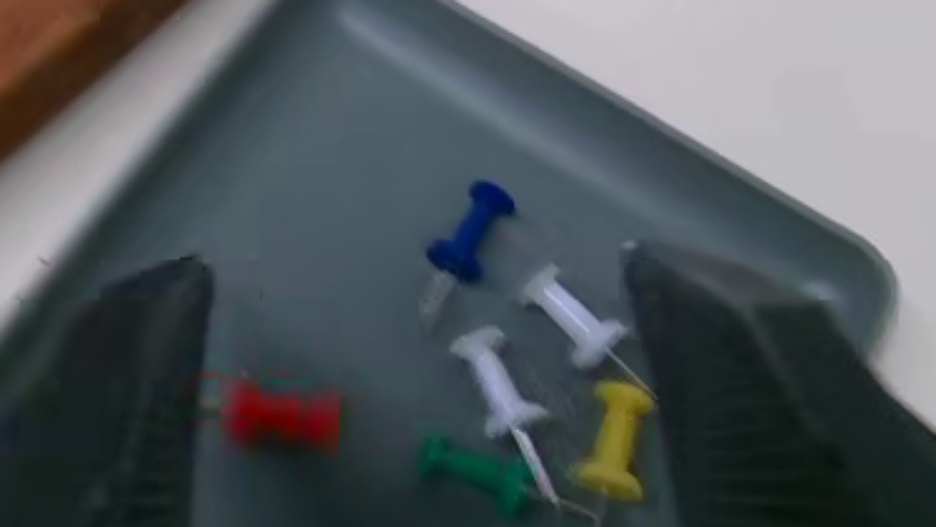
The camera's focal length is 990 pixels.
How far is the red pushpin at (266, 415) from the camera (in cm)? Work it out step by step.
Real size ≈ 1.5 cm
Endpoints: (223, 409), (339, 427)
Apparent size = √((339 - 223)² + (427 - 409)²) = 117 px
Distance = focal length × real size / apparent size = 990 × 1.5 / 117 = 12.7 cm
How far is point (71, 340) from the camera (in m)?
0.084
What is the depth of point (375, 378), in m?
0.127
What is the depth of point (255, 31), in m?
0.137
